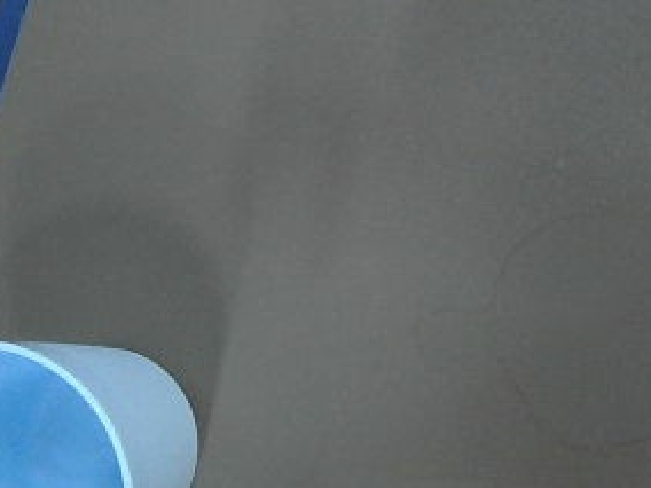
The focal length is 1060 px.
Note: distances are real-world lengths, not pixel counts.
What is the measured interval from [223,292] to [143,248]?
2.9cm

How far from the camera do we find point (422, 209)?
0.315 meters

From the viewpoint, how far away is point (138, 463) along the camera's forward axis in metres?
0.259

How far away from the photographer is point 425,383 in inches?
12.40

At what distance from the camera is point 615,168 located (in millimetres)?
305

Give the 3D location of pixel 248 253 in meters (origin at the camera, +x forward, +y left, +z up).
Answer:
(0.325, 0.023, -0.003)

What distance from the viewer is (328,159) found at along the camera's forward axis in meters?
0.320

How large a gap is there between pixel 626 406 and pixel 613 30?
4.26 inches

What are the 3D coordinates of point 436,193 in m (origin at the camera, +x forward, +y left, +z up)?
(0.314, -0.033, 0.015)

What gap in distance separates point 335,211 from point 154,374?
7.1cm

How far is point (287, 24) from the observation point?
0.322 metres

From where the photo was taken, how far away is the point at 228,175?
0.326m

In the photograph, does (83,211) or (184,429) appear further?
(83,211)

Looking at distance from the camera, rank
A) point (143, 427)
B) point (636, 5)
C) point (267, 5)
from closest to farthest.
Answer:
point (143, 427), point (636, 5), point (267, 5)

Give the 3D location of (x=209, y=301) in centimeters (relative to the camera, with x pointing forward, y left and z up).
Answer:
(32.7, 3.5, -1.7)

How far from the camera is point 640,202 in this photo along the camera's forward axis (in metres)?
0.303

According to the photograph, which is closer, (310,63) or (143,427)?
(143,427)

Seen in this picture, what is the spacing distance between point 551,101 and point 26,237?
6.62 inches

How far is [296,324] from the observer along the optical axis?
0.322 meters

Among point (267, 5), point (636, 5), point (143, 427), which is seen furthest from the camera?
point (267, 5)

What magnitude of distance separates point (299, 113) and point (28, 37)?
93mm

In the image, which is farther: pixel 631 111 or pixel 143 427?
pixel 631 111
